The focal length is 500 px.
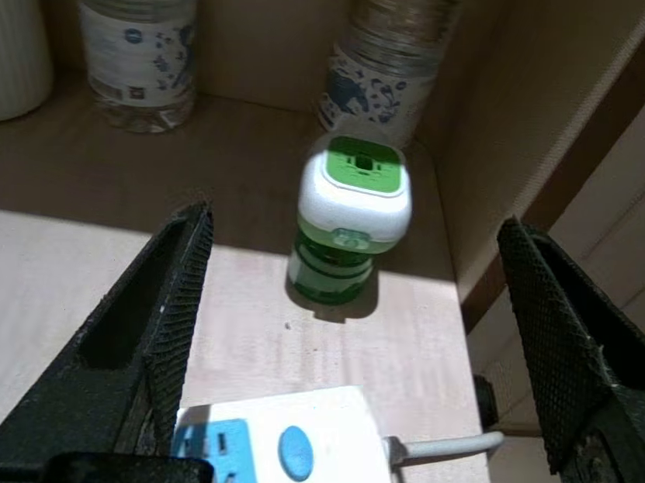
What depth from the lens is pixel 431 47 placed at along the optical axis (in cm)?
29.5

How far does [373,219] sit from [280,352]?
0.087 metres

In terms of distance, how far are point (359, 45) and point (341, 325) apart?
16.4 cm

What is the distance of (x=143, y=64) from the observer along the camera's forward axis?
0.984ft

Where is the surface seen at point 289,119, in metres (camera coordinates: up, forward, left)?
(0.093, 0.379, 0.025)

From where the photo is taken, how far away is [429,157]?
1.238 feet

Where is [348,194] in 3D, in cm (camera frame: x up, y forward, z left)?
(2.0, 21.5, -1.1)

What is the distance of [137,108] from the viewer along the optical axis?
1.047ft

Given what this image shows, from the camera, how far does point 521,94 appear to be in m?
0.276

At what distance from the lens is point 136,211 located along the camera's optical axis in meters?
0.292

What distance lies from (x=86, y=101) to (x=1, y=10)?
0.246ft

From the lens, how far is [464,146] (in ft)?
1.086

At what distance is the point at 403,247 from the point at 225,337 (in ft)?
0.411

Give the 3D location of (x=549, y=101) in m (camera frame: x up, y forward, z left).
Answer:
(0.069, 0.250, -0.112)

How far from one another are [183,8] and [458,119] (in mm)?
193

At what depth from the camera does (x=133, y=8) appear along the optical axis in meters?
0.280

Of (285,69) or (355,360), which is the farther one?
(285,69)

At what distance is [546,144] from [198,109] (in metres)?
0.239

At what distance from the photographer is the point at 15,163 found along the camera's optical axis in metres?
0.298

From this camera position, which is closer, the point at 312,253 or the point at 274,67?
the point at 312,253

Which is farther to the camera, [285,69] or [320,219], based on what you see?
[285,69]
